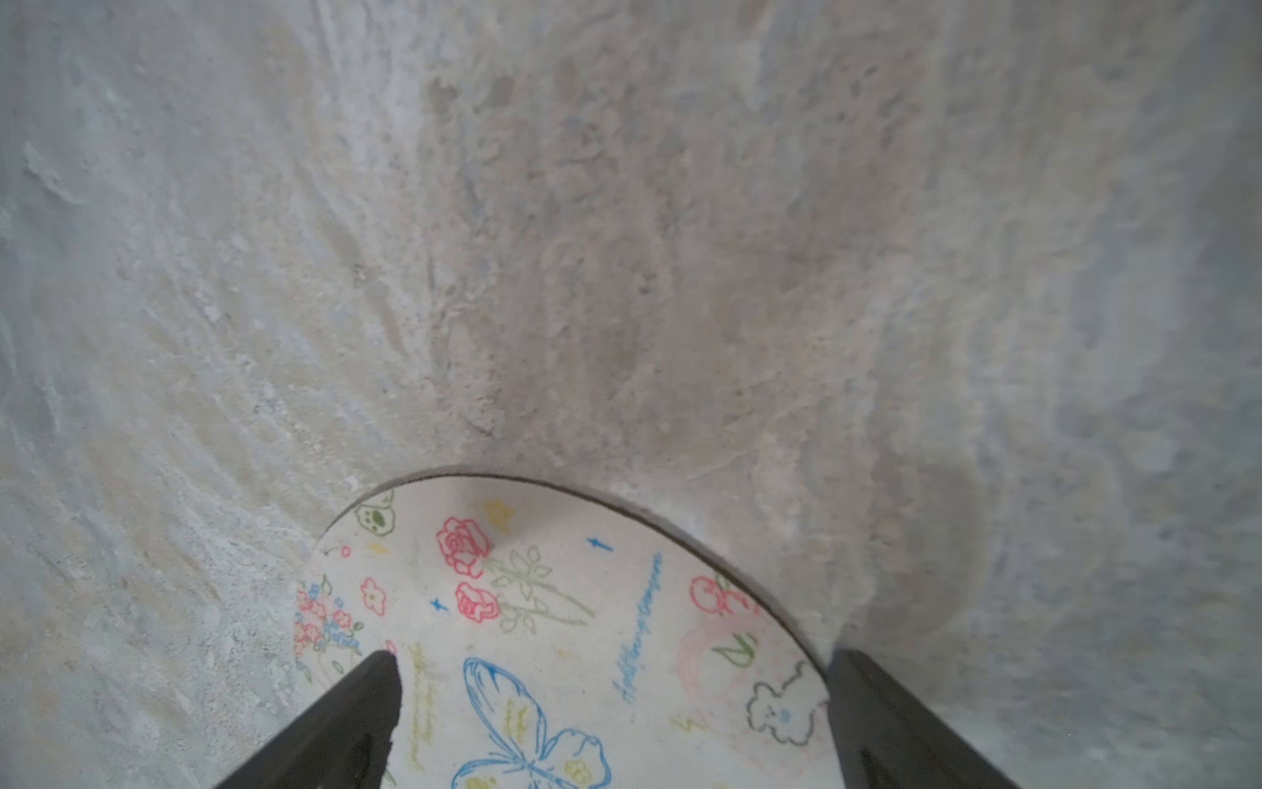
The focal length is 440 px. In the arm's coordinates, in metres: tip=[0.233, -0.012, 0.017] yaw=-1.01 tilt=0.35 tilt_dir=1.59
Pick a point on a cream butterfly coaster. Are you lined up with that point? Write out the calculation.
Cream butterfly coaster: pixel (559, 616)
Spot straight below the gripper: (628, 634)
Error right in the picture ≈ -0.017 m
Error up in the picture ≈ 0.000 m
Picture right, in the arm's axes = (cos(yaw), sin(yaw)) = (cos(-1.01), sin(-1.01)) = (0.532, -0.847)
Picture up, in the arm's axes = (-sin(yaw), cos(yaw)) = (0.847, 0.532)
Move = error right × picture right + error up × picture up = -0.017 × (0.532, -0.847) + 0.000 × (0.847, 0.532) = (-0.009, 0.014) m
Goal = tip + move = (0.233, -0.012) + (-0.009, 0.014) = (0.224, 0.002) m
Distance to move = √((-0.009)² + 0.014²) = 0.017 m
Lined up (within 0.02 m)? 0.017 < 0.02, so yes
